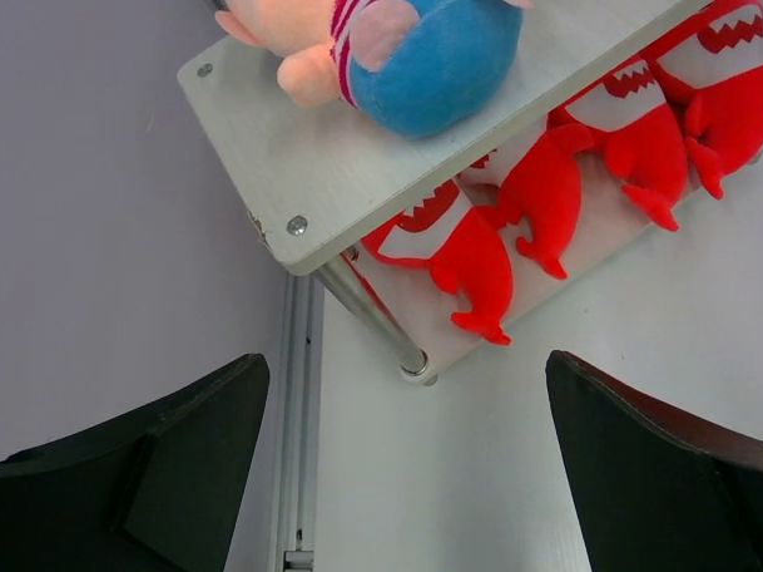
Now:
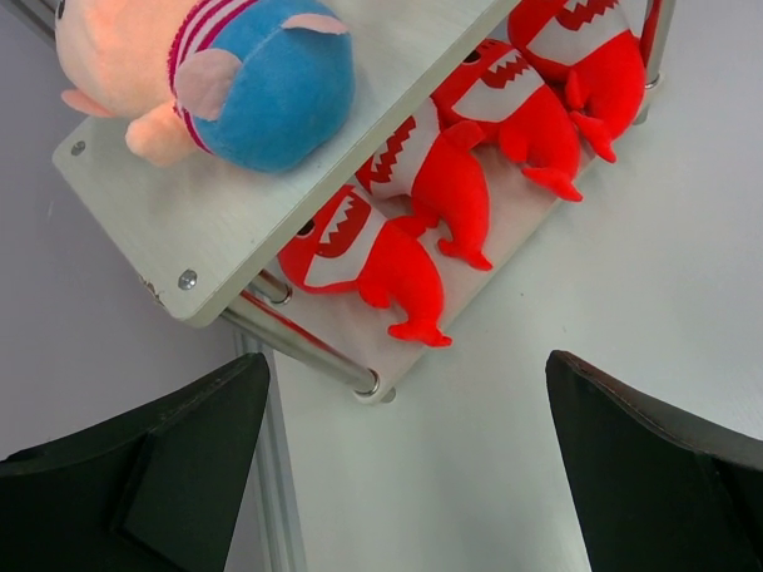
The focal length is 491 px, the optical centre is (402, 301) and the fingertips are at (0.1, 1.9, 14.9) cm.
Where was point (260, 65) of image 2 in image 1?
[438, 26]
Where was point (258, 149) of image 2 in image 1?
[406, 111]
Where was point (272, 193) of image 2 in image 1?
[399, 158]
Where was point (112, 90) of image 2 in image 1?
[269, 20]
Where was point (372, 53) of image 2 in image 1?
[530, 36]
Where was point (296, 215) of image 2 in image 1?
[420, 184]
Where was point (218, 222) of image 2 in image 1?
[338, 174]
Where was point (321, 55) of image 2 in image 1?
[496, 28]
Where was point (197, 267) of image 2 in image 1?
[308, 215]
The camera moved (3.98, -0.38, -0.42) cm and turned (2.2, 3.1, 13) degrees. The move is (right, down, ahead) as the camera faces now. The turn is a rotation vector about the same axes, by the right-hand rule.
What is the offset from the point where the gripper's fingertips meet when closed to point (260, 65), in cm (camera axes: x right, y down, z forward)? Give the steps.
In image 1: (438, 26)
Lens distortion: small
Corrected for the turn = (438, 26) rotated by (-2.2, -3.1, -13) degrees = (352, 52)
Parallax in x = 352 - 260 = 92 px
Pixels from centre = 352 - 402 = -50 px
Depth = (focal length × move right - pixels from centre × move ahead) / parallax = (491 × 3.98 - (-50) × (-0.42)) / 92 = (1954.18 - 21) / 92 = 1933.18 / 92 = 21.0 cm
Right of the camera = (x - centre x) × depth / focal length = (260 - 402) × 21.0 / 491 = -6.1 cm
Down from the camera = (y - centre y) × depth / focal length = (65 - 301) × 21.0 / 491 = -10.1 cm
Offset = (right, down, depth) - fingertips = (-6.1, -10.1, 21.0) - (0.1, 1.9, 14.9) = (-6.2, -12.0, 6.1) cm
Would closing now pinch that exact spot? no
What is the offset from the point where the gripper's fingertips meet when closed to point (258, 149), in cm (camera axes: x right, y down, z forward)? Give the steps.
In image 1: (406, 111)
Lens distortion: small
Corrected for the turn = (406, 111) rotated by (-2.2, -3.1, -13) degrees = (339, 139)
Parallax in x = 339 - 258 = 81 px
Pixels from centre = 339 - 402 = -63 px
Depth = (focal length × move right - pixels from centre × move ahead) / parallax = (491 × 3.98 - (-63) × (-0.42)) / 81 = (1954.18 - 26.46) / 81 = 1927.72 / 81 = 23.8 cm
Right of the camera = (x - centre x) × depth / focal length = (258 - 402) × 23.8 / 491 = -7.0 cm
Down from the camera = (y - centre y) × depth / focal length = (149 - 301) × 23.8 / 491 = -7.4 cm
Offset = (right, down, depth) - fingertips = (-7.0, -7.4, 23.8) - (0.1, 1.9, 14.9) = (-7.1, -9.3, 8.9) cm
Would closing now pinch that exact spot? no
